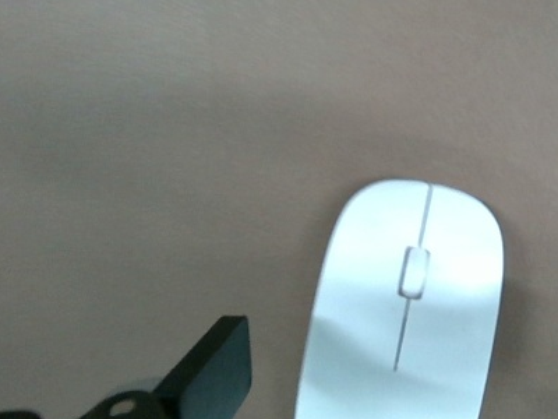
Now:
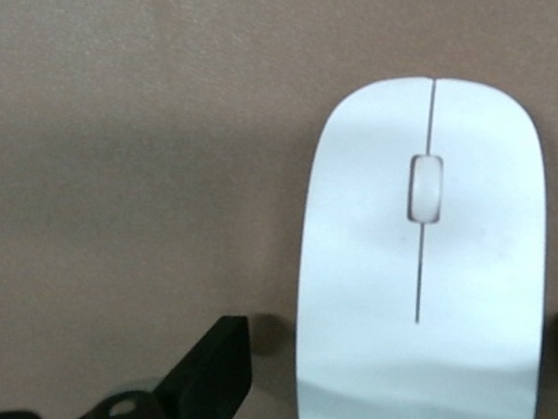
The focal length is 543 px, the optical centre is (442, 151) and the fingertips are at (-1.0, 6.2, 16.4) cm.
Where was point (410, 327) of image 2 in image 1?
[389, 373]
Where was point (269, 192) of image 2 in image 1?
[291, 247]
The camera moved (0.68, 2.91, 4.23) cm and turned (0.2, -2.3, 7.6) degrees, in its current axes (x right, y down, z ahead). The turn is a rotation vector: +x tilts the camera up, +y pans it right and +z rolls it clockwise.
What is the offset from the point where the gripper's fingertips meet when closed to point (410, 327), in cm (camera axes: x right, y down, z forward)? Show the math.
Same point in image 1: (389, 373)
Lens distortion: small
Corrected for the turn = (389, 373) rotated by (-0.2, 2.3, -7.6) degrees = (441, 378)
Disparity in y = 378 - 327 = 51 px
Pixels from centre = 378 - 151 = 227 px
Depth = (focal length * move down - pixels from centre * move ahead) / disparity = (543 * 2.91 - 227 * 4.23) / 51 = (1580.13 - 960.21) / 51 = 619.92 / 51 = 12.2 cm
Right of the camera = (x - centre x) * depth / focal length = (410 - 442) * 12.2 / 543 = -0.7 cm
Down from the camera = (y - centre y) * depth / focal length = (327 - 151) * 12.2 / 543 = 4.0 cm
Offset = (right, down, depth) - fingertips = (-0.7, 4.0, 12.2) - (-1.0, 6.2, 16.4) = (0.3, -2.2, -4.2) cm
Between the fingers? no
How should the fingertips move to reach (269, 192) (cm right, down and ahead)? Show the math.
Same point in image 1: (291, 247)
Lens distortion: small
Corrected for the turn = (291, 247) rotated by (-0.2, 2.3, -7.6) degrees = (328, 266)
Disparity in y = 266 - 192 = 74 px
Pixels from centre = 266 - 151 = 115 px
Depth = (focal length * move down - pixels from centre * move ahead) / disparity = (543 * 2.91 - 115 * 4.23) / 74 = (1580.13 - 486.45) / 74 = 1093.68 / 74 = 14.8 cm
Right of the camera = (x - centre x) * depth / focal length = (269 - 442) * 14.8 / 543 = -4.7 cm
Down from the camera = (y - centre y) * depth / focal length = (192 - 151) * 14.8 / 543 = 1.1 cm
Offset = (right, down, depth) - fingertips = (-4.7, 1.1, 14.8) - (-1.0, 6.2, 16.4) = (-3.7, -5.1, -1.6) cm
Between the fingers? no
